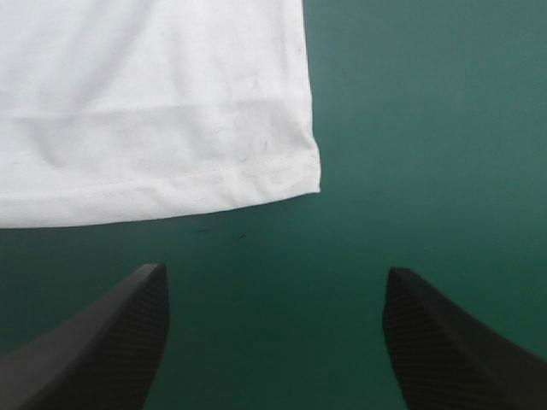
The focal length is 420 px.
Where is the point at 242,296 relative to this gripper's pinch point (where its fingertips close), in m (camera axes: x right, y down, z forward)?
(-0.018, 0.030, 0.111)

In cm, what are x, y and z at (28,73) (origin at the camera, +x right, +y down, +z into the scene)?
(-11.3, -5.2, 19.7)

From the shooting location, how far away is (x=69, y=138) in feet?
0.668

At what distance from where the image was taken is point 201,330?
235mm

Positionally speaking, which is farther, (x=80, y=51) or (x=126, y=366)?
(x=80, y=51)

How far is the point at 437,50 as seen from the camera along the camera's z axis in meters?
0.214

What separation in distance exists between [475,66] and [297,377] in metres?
0.197

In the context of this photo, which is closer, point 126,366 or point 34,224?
point 126,366

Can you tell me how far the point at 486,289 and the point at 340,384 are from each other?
0.333 ft

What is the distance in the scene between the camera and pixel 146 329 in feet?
0.340

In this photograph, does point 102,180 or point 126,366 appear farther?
point 102,180

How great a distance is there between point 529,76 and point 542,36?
0.020 m

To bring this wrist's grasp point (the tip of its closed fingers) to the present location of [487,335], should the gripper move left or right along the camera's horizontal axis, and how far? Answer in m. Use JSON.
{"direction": "right", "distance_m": 0.041}

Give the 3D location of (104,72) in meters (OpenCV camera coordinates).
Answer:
(-0.079, -0.053, 0.200)

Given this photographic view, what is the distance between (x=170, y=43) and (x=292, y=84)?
0.061 meters

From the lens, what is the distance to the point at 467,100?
0.220m

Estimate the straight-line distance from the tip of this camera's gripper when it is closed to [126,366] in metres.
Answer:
0.045

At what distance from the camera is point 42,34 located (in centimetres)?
19.4

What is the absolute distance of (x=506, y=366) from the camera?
7.3 cm

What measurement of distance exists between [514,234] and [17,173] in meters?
0.263

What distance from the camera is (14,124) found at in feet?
0.658

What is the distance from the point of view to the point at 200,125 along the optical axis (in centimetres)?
20.9

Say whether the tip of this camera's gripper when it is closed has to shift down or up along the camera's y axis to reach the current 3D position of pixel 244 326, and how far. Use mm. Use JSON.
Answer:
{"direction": "down", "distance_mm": 47}

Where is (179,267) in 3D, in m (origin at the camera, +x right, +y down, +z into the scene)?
(-0.050, 0.044, 0.226)
